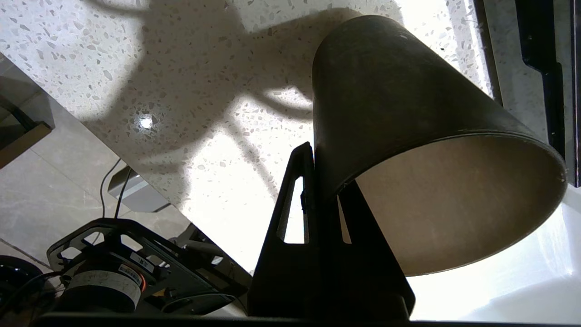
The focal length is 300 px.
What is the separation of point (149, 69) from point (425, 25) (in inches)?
7.33

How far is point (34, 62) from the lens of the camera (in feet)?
0.62

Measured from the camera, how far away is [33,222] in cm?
155.4

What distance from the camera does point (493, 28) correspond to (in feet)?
0.59

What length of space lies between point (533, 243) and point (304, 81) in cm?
59.0

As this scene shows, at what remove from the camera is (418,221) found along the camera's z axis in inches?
5.66

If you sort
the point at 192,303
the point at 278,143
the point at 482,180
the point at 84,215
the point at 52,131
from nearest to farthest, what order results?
the point at 482,180 → the point at 278,143 → the point at 192,303 → the point at 52,131 → the point at 84,215

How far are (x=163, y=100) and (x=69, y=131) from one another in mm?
1291

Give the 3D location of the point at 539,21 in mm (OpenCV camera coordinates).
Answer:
(124, -74, 146)

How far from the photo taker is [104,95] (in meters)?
0.20

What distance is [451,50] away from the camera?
20.4 centimetres

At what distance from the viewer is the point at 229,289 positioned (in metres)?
0.49

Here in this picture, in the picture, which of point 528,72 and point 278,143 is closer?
point 528,72

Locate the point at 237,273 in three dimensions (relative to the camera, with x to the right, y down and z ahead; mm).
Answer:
(-99, 190, 532)

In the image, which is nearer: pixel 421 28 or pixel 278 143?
pixel 421 28

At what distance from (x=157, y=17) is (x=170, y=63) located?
0.03m

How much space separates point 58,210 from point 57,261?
4.597 feet

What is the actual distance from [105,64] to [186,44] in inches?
2.21

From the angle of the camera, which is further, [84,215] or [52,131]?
[84,215]

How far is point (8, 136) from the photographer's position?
3.885 feet

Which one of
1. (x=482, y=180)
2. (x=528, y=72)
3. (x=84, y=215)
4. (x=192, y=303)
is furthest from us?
(x=84, y=215)

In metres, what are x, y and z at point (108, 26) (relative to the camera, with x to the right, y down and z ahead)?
(-0.113, -0.088, 0.180)

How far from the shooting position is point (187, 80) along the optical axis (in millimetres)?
203
